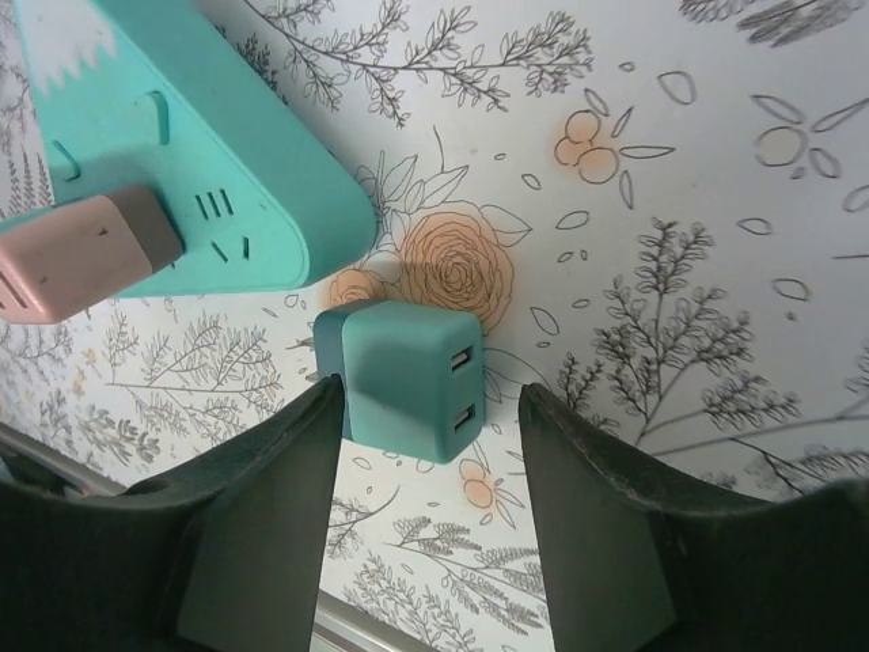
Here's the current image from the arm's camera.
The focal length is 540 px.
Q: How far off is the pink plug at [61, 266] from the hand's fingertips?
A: Around 10.6 centimetres.
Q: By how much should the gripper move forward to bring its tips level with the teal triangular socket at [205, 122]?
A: Around 5.2 centimetres.
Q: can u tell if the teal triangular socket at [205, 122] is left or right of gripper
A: Left.
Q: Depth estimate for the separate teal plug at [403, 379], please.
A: Around 14.5 centimetres.
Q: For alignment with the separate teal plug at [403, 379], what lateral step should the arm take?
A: Left: 0.7 centimetres.
